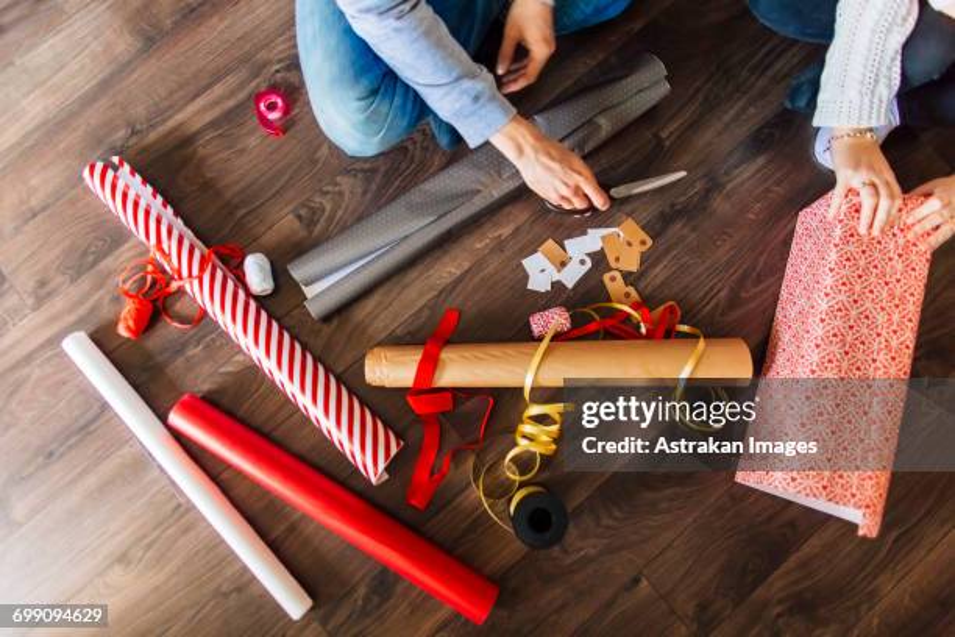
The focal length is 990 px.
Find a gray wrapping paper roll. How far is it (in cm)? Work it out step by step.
Position in the image: (464, 192)
Edge pixels: (305, 289), (663, 71)
Size in the image = √((663 - 305)² + (289 - 71)²) = 419 px
Actual size ≈ 74.3 cm
Depth = focal length × actual size / size in the image = 990 × 74.3 / 419 = 175.6 cm
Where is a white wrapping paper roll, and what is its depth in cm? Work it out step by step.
Position in the image: (188, 475)
Edge pixels: (69, 338), (303, 612)
Size in the image = √((303 - 69)² + (612 - 338)²) = 360 px
Actual size ≈ 62.2 cm
Depth = focal length × actual size / size in the image = 990 × 62.2 / 360 = 171.1 cm
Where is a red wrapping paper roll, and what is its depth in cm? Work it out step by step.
Position in the image: (334, 509)
Edge pixels: (175, 406), (490, 606)
Size in the image = √((490 - 175)² + (606 - 406)²) = 373 px
Actual size ≈ 63.4 cm
Depth = focal length × actual size / size in the image = 990 × 63.4 / 373 = 168.3 cm
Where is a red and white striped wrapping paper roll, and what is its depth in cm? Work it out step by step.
Position in the image: (248, 320)
Edge pixels: (95, 164), (386, 476)
Size in the image = √((386 - 95)² + (476 - 164)²) = 427 px
Actual size ≈ 73.7 cm
Depth = focal length × actual size / size in the image = 990 × 73.7 / 427 = 170.9 cm
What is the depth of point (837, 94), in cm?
156.5
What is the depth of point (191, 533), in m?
1.74
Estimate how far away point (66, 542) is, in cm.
174.2
